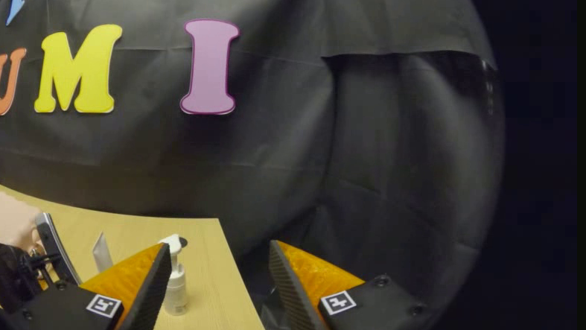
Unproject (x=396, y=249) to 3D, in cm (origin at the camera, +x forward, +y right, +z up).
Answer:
(71.9, 36.4, -30.3)

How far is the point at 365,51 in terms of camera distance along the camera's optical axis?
74.6cm

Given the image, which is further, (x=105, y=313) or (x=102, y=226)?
(x=102, y=226)

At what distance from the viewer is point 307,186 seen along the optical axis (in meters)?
0.945

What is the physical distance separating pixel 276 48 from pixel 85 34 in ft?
2.171

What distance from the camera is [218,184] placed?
2.591 feet

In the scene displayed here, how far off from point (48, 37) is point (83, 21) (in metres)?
0.146

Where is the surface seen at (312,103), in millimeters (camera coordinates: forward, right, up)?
(860, 78, 245)

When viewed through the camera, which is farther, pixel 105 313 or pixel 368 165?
pixel 368 165

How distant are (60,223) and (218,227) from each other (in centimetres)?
54.5

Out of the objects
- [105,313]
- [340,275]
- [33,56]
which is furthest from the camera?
[33,56]

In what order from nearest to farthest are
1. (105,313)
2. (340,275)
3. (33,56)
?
(105,313) < (340,275) < (33,56)

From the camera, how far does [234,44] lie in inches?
26.74

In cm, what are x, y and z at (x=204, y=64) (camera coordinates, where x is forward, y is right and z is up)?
(65.5, -25.1, 35.3)

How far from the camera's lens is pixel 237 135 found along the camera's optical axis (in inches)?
30.27

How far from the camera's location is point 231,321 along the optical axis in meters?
0.397

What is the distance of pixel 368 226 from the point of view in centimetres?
80.9

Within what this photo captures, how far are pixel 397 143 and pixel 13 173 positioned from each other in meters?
1.323

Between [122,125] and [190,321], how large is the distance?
2.135ft

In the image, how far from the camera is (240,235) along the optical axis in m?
0.882

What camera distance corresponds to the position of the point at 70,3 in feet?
1.274

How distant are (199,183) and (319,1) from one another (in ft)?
3.009

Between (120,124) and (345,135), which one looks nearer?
(120,124)
